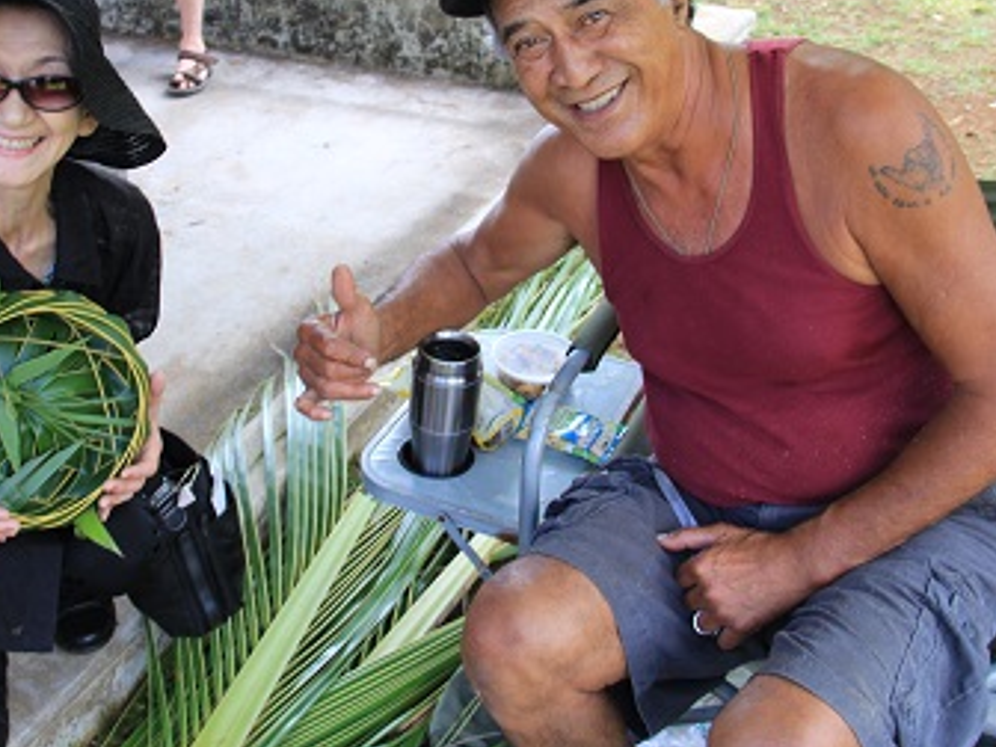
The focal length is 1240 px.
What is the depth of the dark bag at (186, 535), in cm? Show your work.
Edge pixels: (203, 456), (170, 637)
Physical span ≈ 35.0 cm
Span in pixels = sqrt((203 - 170)^2 + (637 - 456)^2) = 184 px
Distance from the camera = focal length * physical span / span in pixels = 1240 * 35.0 / 184 = 235.9 cm
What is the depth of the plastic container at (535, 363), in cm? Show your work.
Edge pixels: (492, 353), (567, 353)
Physical span ≈ 16.3 cm
Span in pixels = 567 - 492 = 75 px
Distance from the camera = focal length * physical span / span in pixels = 1240 * 16.3 / 75 = 269.5 cm
